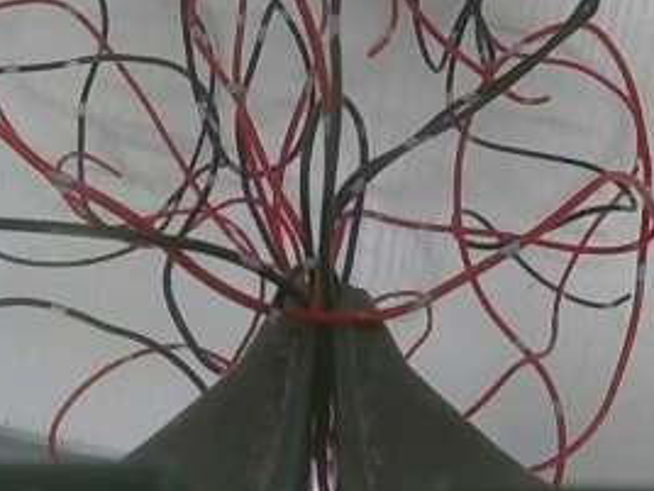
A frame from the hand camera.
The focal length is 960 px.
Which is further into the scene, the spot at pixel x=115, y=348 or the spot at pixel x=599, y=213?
The spot at pixel x=115, y=348
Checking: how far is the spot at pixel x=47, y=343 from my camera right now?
30.8 centimetres
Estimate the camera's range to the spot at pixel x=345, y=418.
9.5 centimetres
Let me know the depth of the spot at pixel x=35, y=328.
30.7 centimetres
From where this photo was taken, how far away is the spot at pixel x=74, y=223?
28.5 centimetres
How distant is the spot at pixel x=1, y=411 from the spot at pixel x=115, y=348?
4.9 centimetres
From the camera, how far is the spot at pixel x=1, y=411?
32.0 centimetres
